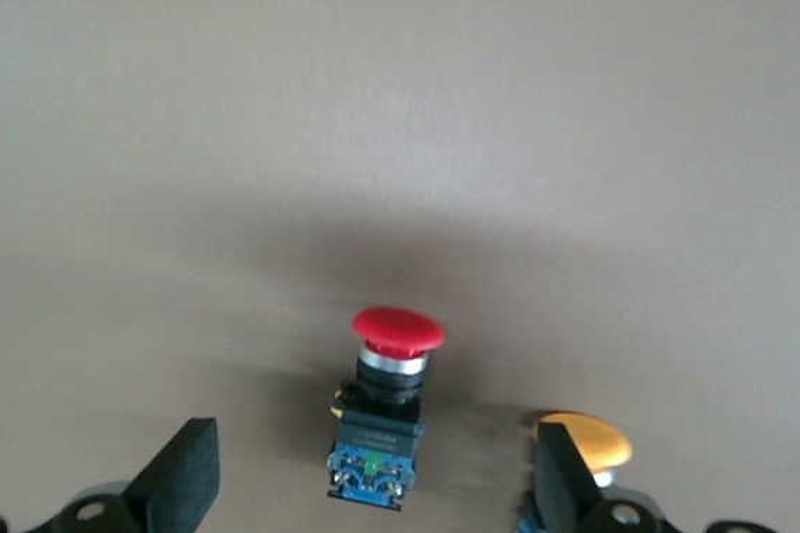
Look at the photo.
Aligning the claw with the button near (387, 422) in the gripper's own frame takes 0.1 cm to the left and 2.3 cm down.
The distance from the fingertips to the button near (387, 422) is 6.2 cm.
